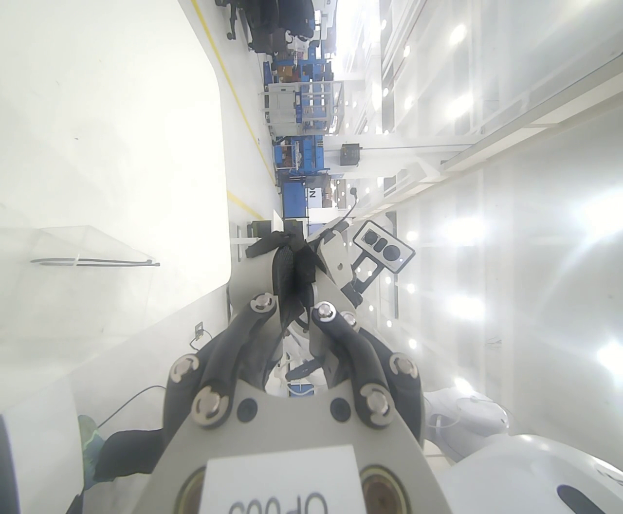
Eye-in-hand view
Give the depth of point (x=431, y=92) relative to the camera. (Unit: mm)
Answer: 5013 mm.
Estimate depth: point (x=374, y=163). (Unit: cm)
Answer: 573.5 cm.
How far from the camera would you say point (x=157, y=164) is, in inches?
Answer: 13.8 in.
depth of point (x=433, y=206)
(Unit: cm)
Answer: 552.5 cm.
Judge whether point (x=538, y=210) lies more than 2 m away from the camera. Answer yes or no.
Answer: Yes.
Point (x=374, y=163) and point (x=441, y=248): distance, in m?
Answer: 2.718 m.
